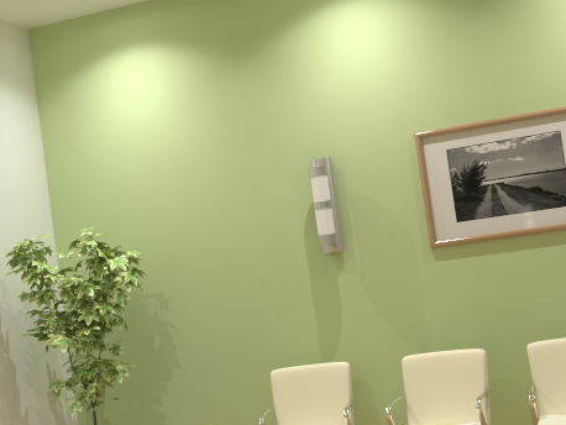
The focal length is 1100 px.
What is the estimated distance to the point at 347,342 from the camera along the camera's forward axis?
22.1 ft

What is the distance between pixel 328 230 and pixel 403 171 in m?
0.58

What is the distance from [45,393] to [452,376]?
2584 millimetres

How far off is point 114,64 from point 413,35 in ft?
6.54

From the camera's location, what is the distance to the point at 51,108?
739 cm

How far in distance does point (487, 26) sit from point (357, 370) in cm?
219

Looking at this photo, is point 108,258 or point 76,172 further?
point 76,172

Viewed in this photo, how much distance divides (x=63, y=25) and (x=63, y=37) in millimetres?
84

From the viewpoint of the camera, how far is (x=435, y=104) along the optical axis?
660cm

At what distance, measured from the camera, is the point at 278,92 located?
690 centimetres

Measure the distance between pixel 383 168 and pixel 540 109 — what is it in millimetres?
970

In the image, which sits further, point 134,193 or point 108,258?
point 134,193

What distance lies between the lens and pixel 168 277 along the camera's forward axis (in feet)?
23.3

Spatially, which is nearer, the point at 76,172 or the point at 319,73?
the point at 319,73

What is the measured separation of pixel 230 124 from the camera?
6992 mm

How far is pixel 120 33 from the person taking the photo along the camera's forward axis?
7239mm

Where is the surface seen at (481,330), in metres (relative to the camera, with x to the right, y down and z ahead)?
(1.16, 0.69, 6.49)

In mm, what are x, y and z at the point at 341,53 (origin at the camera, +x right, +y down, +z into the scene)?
(357, -974, 6780)

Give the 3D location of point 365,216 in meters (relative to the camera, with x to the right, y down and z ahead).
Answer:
(0.50, 0.03, 6.72)

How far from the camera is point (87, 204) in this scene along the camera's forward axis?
7292 mm

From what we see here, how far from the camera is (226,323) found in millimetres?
6978
